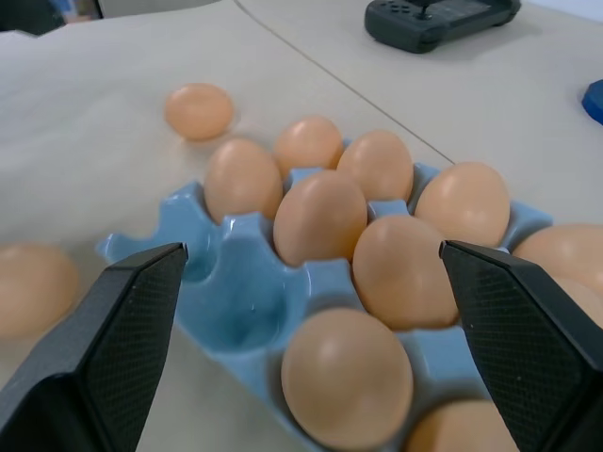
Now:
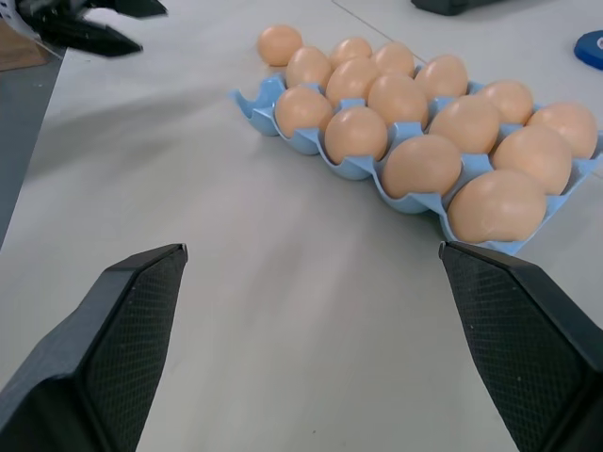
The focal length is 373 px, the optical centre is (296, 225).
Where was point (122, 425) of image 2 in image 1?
on the gripper
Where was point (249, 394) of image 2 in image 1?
out of view
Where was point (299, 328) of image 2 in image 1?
out of view
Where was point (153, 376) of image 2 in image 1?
on the gripper
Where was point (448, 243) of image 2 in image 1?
on the gripper
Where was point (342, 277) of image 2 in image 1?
out of view
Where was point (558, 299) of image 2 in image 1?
on the gripper
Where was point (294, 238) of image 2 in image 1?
out of view
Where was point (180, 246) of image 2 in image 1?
on the gripper
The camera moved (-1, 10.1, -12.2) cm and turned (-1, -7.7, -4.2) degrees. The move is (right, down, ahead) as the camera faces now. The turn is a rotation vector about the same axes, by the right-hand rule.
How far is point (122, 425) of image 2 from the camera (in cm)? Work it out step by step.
Match in image 1: it moves with the camera, so can't triangulate
Depth by eye ≈ 6.5 cm
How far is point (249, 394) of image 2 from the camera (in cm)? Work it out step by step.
Match in image 1: out of view, so can't triangulate
Depth by eye ≈ 16.5 cm
